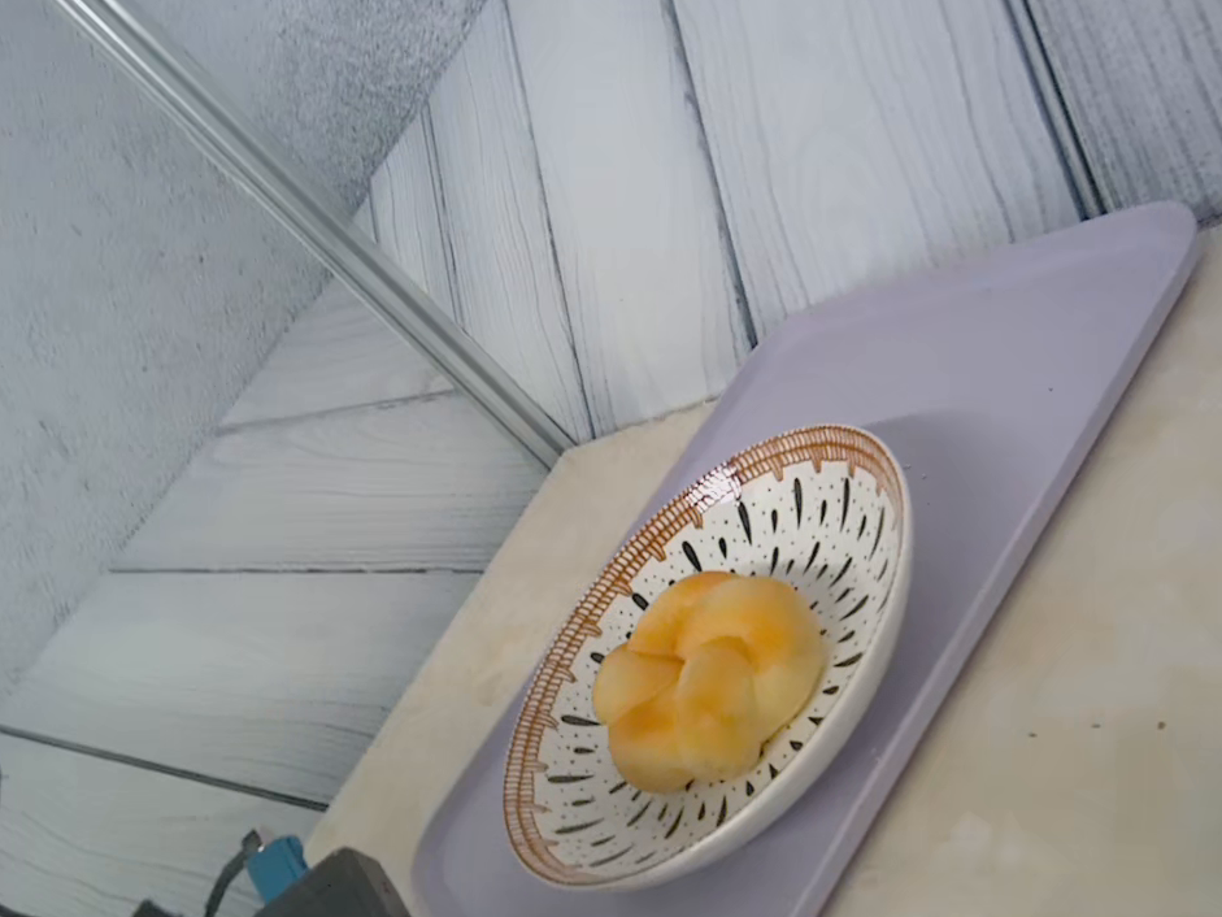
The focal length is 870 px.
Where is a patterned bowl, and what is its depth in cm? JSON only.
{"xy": [803, 511], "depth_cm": 35.8}
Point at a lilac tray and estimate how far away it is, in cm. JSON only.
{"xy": [975, 364], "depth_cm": 35.4}
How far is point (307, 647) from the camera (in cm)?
69.2
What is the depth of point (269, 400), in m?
0.695
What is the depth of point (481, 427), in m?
0.742
